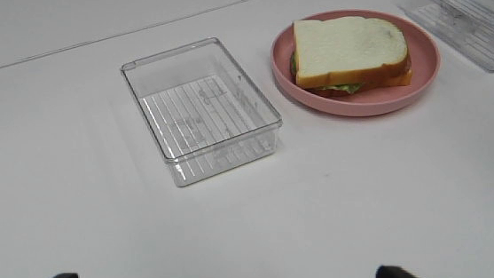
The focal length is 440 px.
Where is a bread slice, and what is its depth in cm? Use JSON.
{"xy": [348, 49], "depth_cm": 54.0}
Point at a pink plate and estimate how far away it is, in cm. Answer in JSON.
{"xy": [385, 99], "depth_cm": 53.8}
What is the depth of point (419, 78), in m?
0.55
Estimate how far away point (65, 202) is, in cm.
47.4
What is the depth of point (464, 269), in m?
0.39
